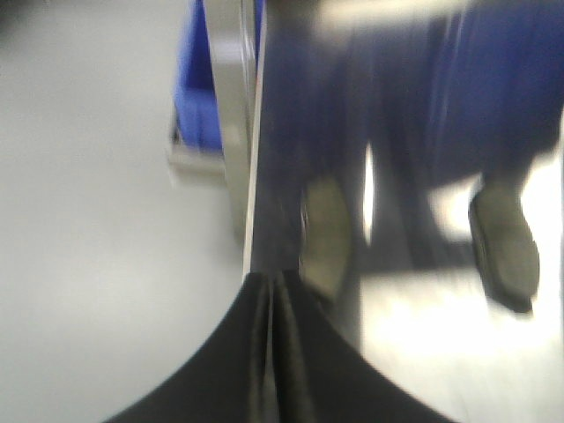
Where along the depth axis is the point at (145,33), counting from the camera?
A) 1600 millimeters
B) 3401 millimeters
C) 2333 millimeters
A)
Where along the depth axis is the point at (296,270), counting from the camera?
A) 163 millimeters
B) 312 millimeters
B)
Where along the depth axis is the point at (379,55), counting from the camera?
A) 105 millimeters
B) 213 millimeters
C) 432 millimeters
C)
Where along the depth axis is the point at (346,333), counting from the camera?
A) 975 millimeters
B) 290 millimeters
C) 531 millimeters
D) 1788 millimeters
B)
Where along the depth axis is the point at (188,126), counting from the camera?
A) 297 millimeters
B) 966 millimeters
C) 536 millimeters
B)
Where along the depth axis is the point at (394,37), counting from the camera?
A) 273 millimeters
B) 447 millimeters
B)
Where along the depth axis is the point at (37,313), counting from the camera?
A) 1977 millimeters
B) 6242 millimeters
C) 1112 millimeters
D) 3512 millimeters
C)
What is the distance between the point at (188,126) and the point at (145,33), measured point to point?
A) 817 millimeters
B) 418 millimeters
A)
